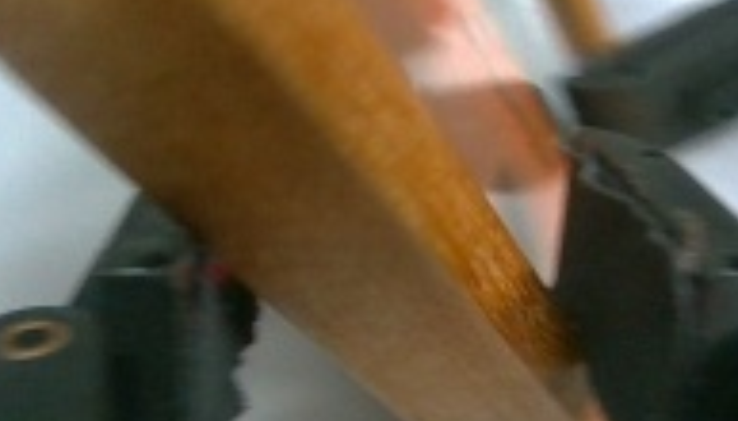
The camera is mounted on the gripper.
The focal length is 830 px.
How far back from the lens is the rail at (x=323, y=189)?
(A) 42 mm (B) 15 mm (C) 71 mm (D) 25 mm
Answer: C
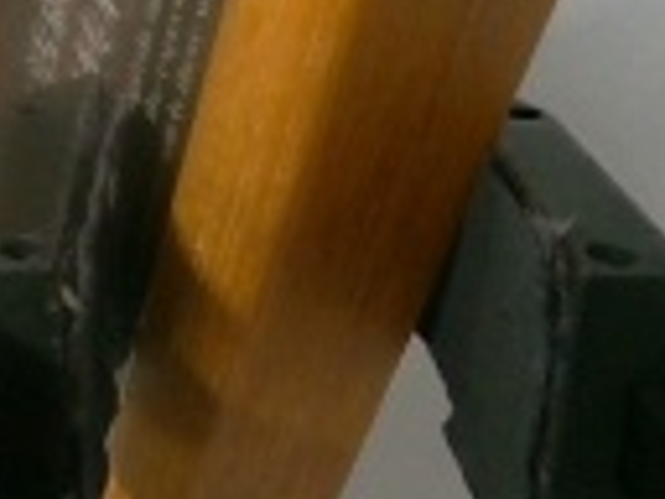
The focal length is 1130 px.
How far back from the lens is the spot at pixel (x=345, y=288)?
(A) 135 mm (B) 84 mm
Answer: B
